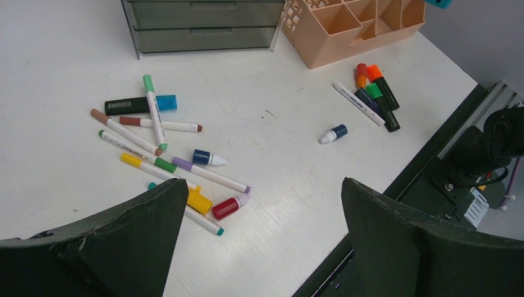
(1) Suppose the image were accidentally flipped top-to-bottom. On which side of centre would the small blue cap located at 166,100 then be, left or right?
A. left
B. right
Solution: A
(2) If I rotate the picture 90 degrees clockwise, is the gripper below or above the small blue cap located at 166,100?
A. below
B. above
Solution: A
